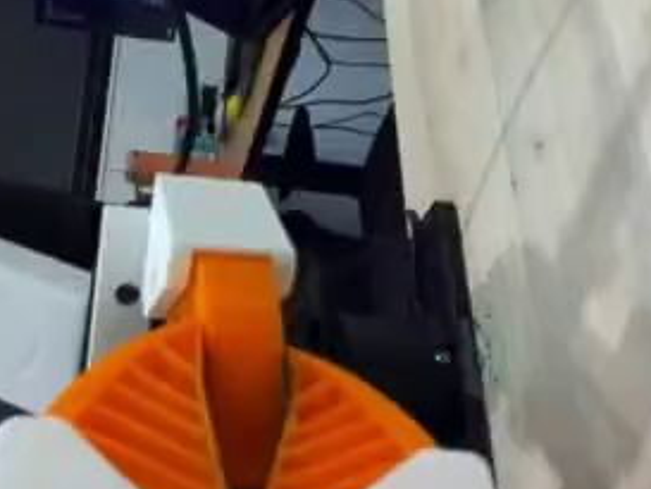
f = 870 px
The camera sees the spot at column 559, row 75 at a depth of 0.42 m.
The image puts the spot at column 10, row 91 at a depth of 2.17 m.
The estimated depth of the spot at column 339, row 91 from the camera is 2.48 m.
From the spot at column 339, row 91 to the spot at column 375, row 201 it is 0.54 m.
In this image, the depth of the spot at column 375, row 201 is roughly 2.06 m.
